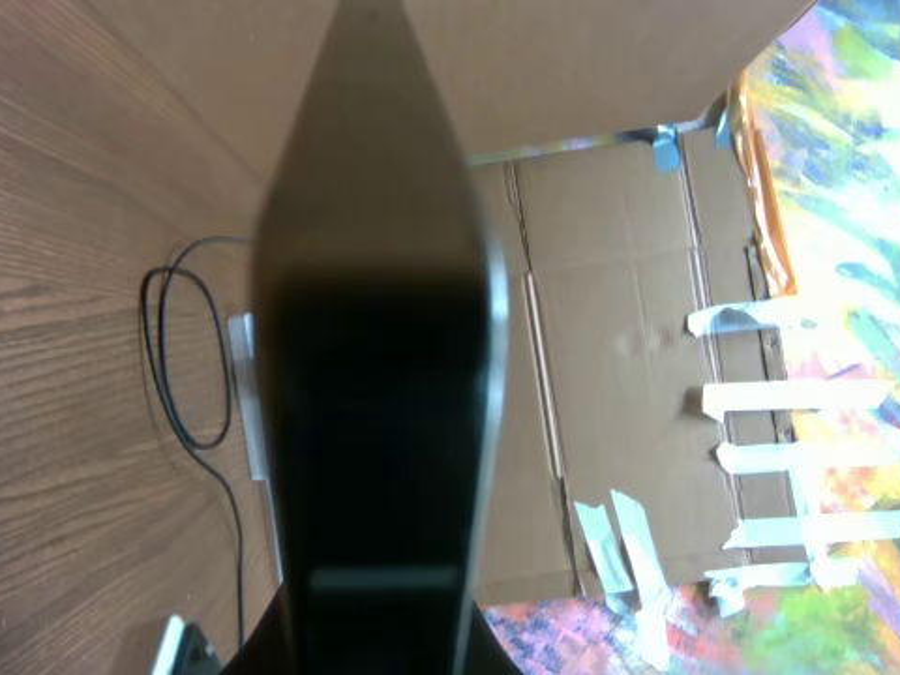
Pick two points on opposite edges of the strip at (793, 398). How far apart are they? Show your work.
Physical size ≈ 32.8 cm
Edge pixels: (703, 401), (885, 395)
Size in pixels = √((885 - 703)² + (401 - 395)²) = 182 px
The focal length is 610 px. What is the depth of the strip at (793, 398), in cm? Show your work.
Distance = focal length · physical size / size in pixels = 610 · 32.8 / 182 = 109.9 cm
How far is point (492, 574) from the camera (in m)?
0.07
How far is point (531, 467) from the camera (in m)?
1.12
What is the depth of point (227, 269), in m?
0.78
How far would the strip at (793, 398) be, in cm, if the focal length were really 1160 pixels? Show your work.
Distance = focal length · physical size / size in pixels = 1160 · 32.8 / 182 = 209.1 cm
